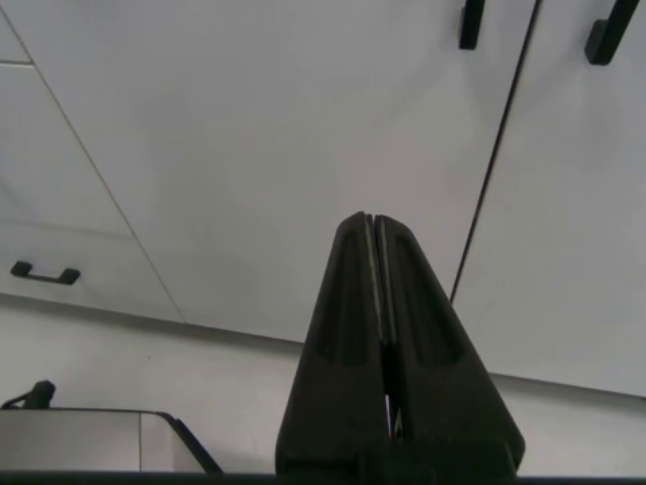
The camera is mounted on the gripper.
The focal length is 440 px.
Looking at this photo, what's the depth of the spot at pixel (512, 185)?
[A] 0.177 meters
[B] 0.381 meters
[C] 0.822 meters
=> B
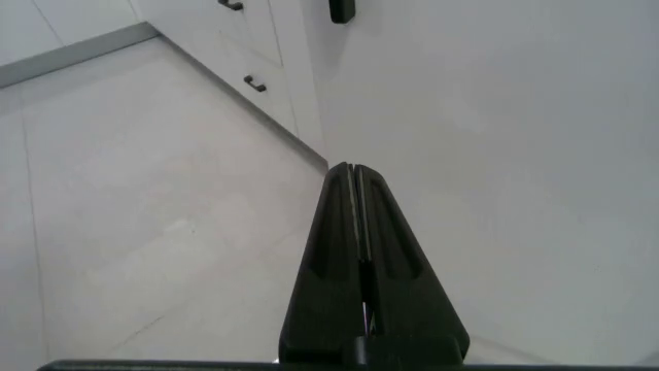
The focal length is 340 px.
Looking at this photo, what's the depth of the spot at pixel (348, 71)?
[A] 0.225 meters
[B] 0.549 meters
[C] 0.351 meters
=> B
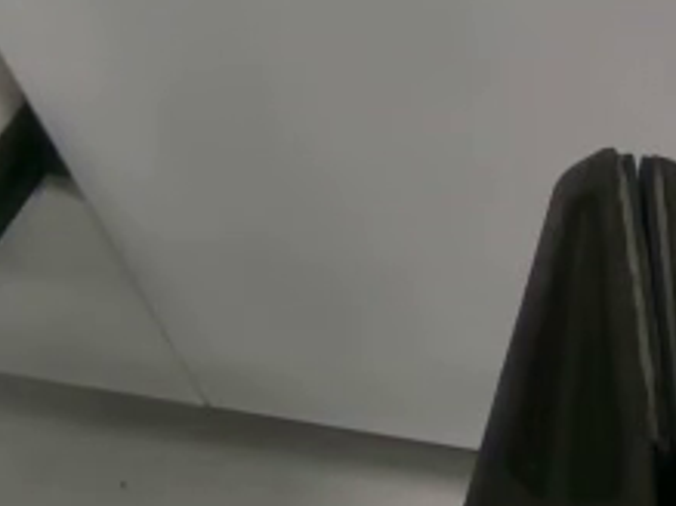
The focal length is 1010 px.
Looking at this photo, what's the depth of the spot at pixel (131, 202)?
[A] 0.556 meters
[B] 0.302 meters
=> A
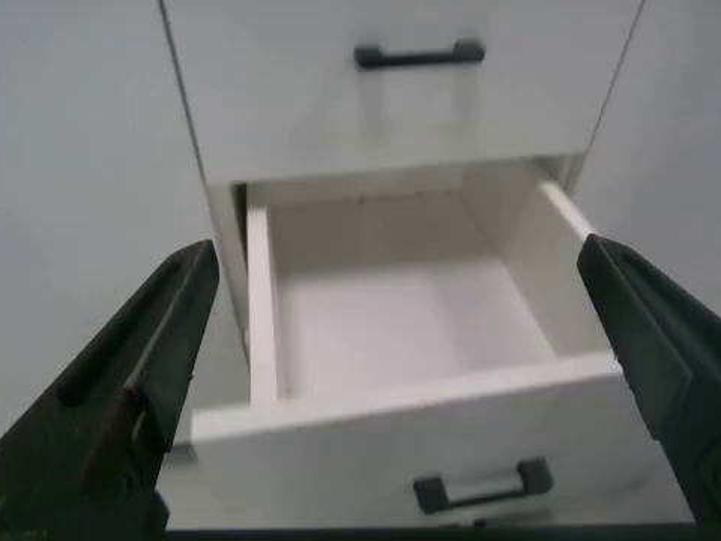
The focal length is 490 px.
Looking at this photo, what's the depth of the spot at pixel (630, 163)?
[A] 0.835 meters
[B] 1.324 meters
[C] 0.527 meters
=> C
